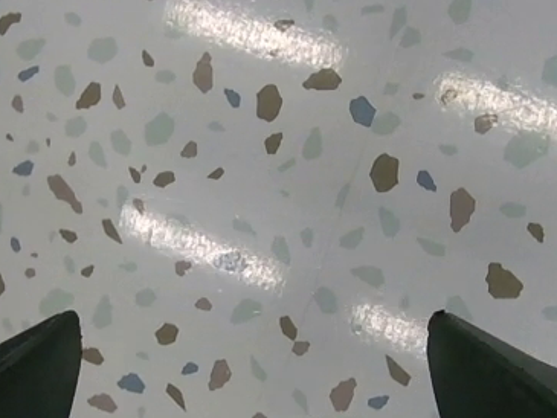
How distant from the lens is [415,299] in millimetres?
303

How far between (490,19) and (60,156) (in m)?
0.248

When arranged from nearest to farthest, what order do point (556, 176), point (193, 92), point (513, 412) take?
1. point (513, 412)
2. point (556, 176)
3. point (193, 92)

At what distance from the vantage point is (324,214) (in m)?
0.315

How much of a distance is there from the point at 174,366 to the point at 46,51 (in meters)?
0.203

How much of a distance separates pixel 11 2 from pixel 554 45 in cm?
30.2

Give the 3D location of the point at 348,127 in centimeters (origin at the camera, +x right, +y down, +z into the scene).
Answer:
(3.5, -4.1, 30.8)

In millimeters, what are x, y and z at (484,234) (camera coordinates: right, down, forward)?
(99, 12, 291)

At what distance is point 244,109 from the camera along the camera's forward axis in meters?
0.324

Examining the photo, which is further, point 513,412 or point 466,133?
point 466,133

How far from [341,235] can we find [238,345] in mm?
86

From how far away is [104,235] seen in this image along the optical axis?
35.6 centimetres

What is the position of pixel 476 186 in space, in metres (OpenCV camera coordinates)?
(0.094, -0.010, 0.291)

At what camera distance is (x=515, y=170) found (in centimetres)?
28.6

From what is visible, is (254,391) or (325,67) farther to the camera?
(254,391)

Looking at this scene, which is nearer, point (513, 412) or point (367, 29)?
point (513, 412)

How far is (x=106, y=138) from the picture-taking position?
35.1 cm

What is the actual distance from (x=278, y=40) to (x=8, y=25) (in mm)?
174

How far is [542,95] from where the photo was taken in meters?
0.280

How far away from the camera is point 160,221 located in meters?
0.344

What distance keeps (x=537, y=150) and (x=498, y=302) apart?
0.074 metres

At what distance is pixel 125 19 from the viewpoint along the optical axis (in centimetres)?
34.2

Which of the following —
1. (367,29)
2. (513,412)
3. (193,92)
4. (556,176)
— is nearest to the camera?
(513,412)
